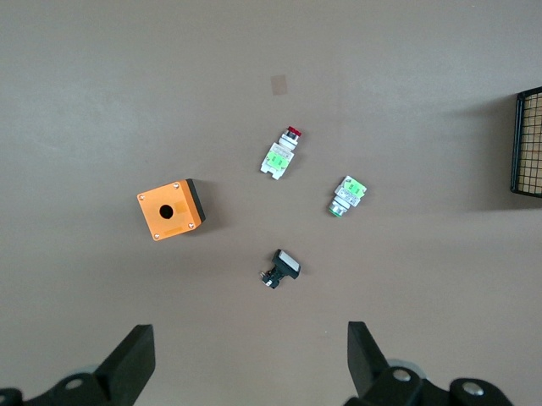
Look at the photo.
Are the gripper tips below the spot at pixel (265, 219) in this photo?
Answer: Yes.
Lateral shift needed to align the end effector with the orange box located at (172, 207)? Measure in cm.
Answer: 14.2 cm left or so.
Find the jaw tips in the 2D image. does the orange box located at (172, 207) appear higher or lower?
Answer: The orange box located at (172, 207) is higher in the 2D image.
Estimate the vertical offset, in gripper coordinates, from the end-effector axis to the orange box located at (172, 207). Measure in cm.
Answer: It's 3.2 cm up.
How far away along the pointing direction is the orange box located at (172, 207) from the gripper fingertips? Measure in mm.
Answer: 330 mm.
